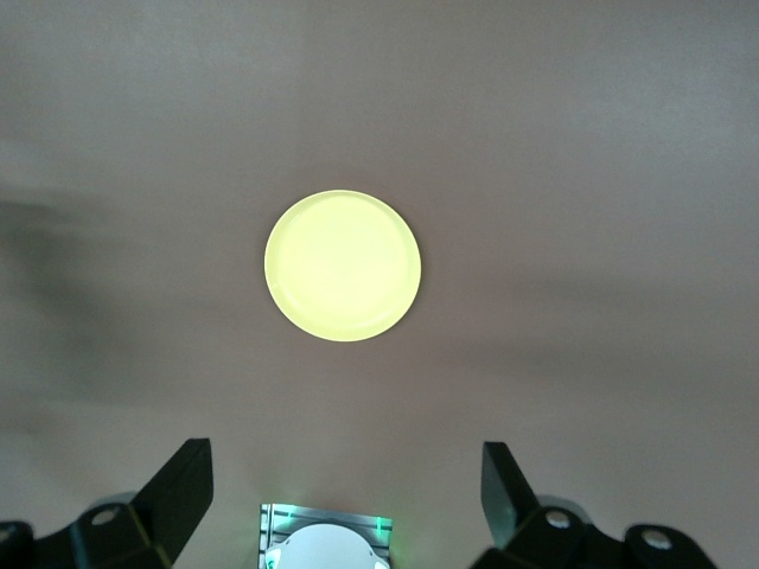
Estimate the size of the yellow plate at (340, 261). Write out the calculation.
True span ≈ 18.7 cm
Edges: (265, 265), (420, 265)
Apparent span = 420 - 265 = 155 px
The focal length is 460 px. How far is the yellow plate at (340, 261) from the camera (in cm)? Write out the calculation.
Distance from the camera = focal length × true span / apparent span = 460 × 18.7 / 155 = 55.5 cm
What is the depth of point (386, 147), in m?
0.521
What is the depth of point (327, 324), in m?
0.575
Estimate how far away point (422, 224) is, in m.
0.544
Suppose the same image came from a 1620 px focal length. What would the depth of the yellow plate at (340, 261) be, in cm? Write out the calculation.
Distance from the camera = focal length × true span / apparent span = 1620 × 18.7 / 155 = 195.4 cm
